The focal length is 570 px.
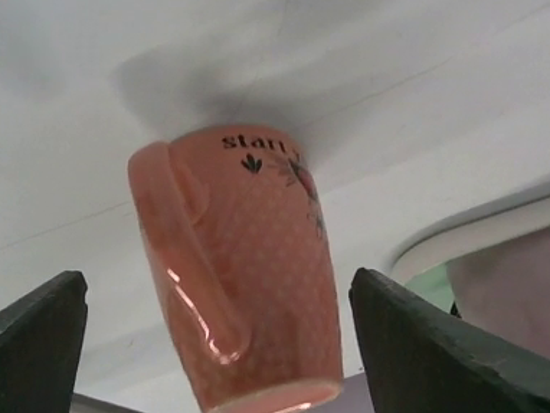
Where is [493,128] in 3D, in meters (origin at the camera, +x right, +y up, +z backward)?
(0.092, 0.033, -0.247)

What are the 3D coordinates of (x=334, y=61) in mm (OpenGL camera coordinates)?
(19, 47, -185)

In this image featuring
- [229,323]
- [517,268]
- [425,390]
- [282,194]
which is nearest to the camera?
[425,390]

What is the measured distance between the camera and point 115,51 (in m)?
0.156

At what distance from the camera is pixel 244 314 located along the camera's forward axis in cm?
16.4

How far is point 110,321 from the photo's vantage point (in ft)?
1.053

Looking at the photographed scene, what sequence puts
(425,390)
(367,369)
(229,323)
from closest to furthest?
(425,390) → (367,369) → (229,323)

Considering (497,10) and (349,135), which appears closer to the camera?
(497,10)

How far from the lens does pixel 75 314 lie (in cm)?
13.3

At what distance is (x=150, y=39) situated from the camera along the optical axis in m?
0.156

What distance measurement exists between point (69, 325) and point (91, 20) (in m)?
0.079

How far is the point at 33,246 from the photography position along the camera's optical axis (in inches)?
9.15

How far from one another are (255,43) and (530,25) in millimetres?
96

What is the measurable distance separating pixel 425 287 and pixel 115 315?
196 mm

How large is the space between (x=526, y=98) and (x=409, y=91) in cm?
5.7

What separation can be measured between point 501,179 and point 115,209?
0.189 meters

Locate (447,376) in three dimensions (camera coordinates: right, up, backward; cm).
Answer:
(2.6, -2.6, -8.8)

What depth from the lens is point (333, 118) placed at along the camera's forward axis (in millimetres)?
211

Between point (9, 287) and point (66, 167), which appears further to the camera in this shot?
point (9, 287)

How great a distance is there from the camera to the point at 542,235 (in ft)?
1.020

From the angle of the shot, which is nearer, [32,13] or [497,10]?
[32,13]

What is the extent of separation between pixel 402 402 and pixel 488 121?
0.163 metres

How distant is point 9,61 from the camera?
0.148 meters
